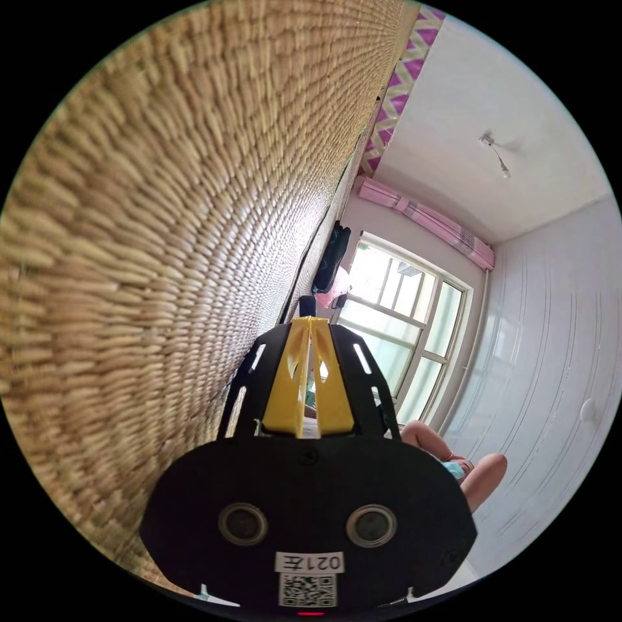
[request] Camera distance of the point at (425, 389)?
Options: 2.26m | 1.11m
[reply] 2.26m
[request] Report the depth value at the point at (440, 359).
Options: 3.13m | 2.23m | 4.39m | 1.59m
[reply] 2.23m
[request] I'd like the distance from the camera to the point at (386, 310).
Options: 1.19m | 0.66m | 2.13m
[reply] 2.13m
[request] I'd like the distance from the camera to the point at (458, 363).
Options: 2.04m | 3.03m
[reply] 2.04m
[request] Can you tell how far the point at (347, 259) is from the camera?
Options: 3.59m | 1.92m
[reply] 1.92m
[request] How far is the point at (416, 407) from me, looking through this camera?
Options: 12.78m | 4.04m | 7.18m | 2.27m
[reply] 2.27m
